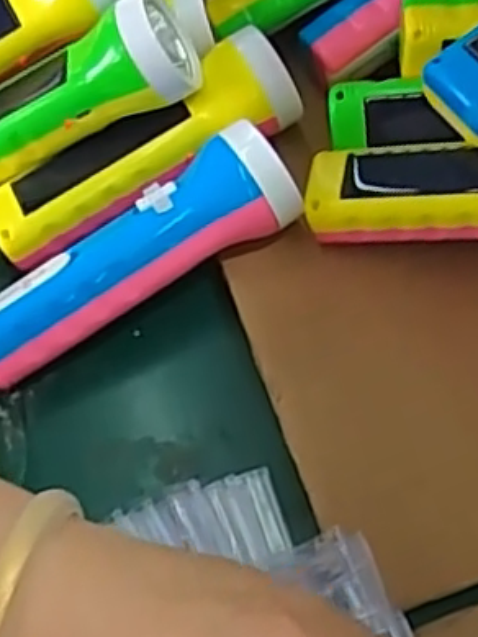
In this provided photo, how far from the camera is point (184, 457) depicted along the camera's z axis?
422 mm

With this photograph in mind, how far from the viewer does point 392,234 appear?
419 mm

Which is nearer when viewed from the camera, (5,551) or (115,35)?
(5,551)

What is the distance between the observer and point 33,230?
43.8 cm

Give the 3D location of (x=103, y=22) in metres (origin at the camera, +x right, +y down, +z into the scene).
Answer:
(-0.063, -0.138, 0.417)

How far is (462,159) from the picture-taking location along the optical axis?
404mm

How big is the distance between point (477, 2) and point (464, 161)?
0.09m

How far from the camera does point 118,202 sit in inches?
17.12

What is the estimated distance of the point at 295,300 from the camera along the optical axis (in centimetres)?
43.5

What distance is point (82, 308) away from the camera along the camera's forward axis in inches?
16.08

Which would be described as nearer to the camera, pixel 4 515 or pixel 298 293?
pixel 4 515

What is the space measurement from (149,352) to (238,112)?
0.13 m

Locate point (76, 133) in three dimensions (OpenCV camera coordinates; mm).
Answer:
(-78, -89, 437)

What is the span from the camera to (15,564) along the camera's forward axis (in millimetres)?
278

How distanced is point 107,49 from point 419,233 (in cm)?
16.7

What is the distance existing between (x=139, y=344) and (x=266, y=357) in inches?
2.70

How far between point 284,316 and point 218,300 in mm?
38

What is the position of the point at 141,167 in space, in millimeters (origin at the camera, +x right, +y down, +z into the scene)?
(-46, -72, 434)

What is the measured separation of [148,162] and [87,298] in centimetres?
7.3

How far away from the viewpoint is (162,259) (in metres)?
0.41
